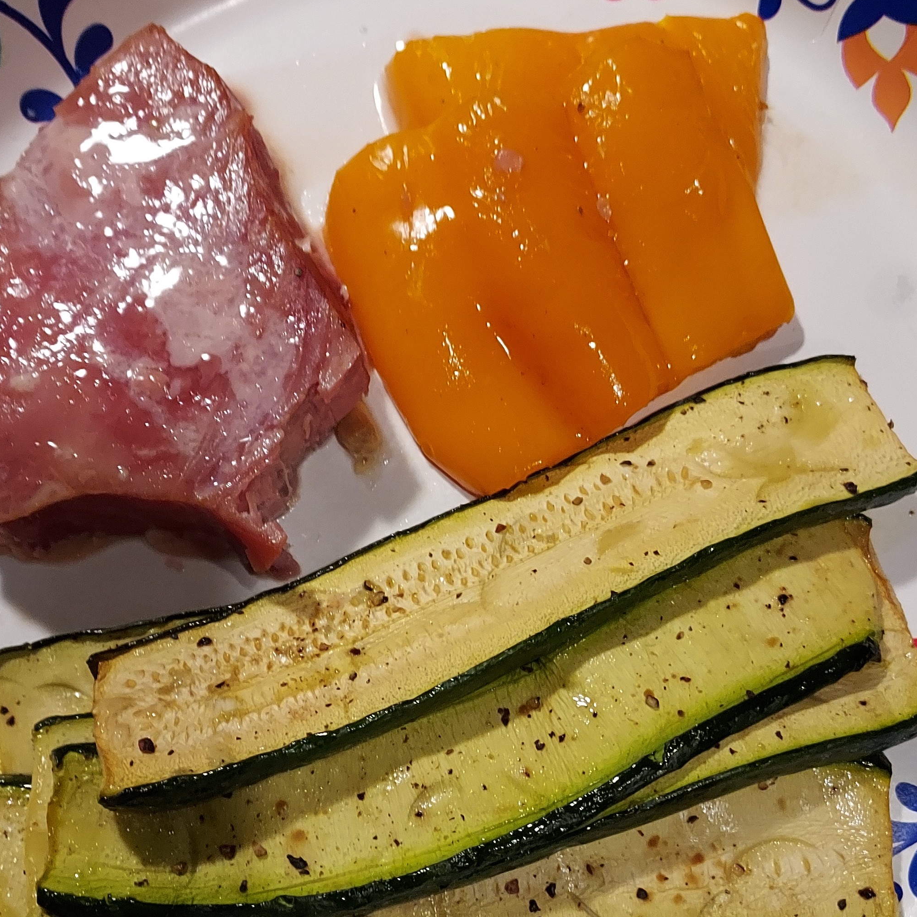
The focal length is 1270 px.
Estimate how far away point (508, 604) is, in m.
0.183
